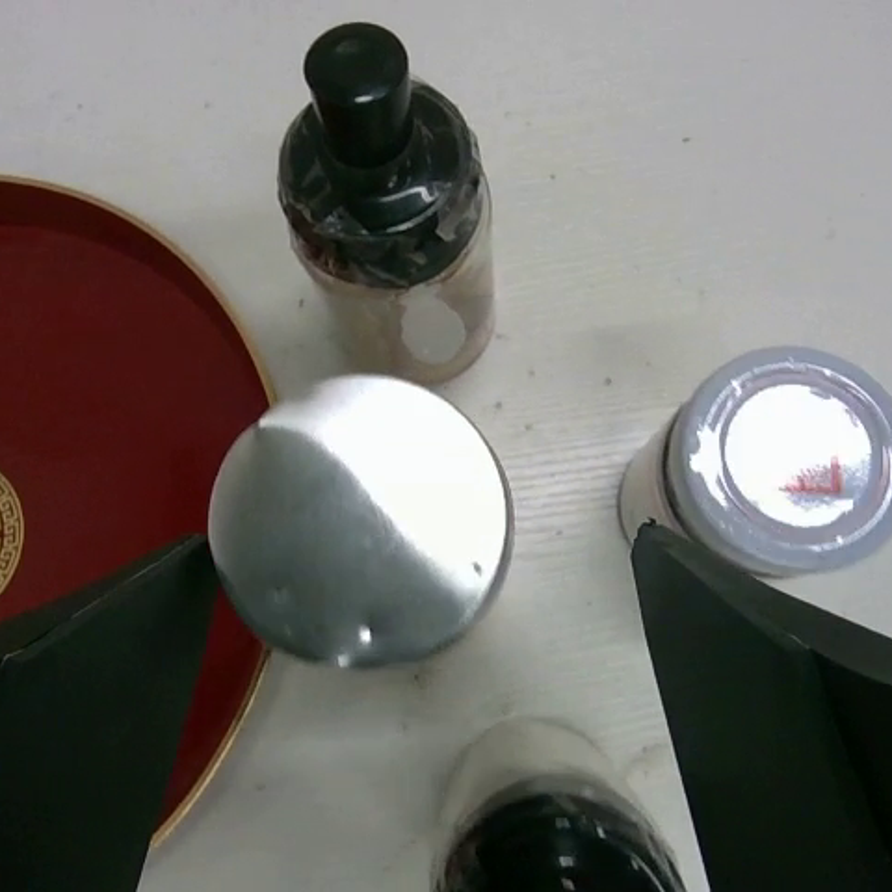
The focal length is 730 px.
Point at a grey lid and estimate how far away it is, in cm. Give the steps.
Position in the image: (363, 524)
Edges: (224, 588), (496, 462)
Size in pixels = √((496 − 224)² + (588 − 462)²) = 300 px
True size ≈ 5.6 cm
Depth = focal length × true size ÷ size in pixels = 730 × 5.6 ÷ 300 = 13.6 cm
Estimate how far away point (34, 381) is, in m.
0.305
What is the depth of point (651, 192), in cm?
31.4
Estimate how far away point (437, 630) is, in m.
0.133
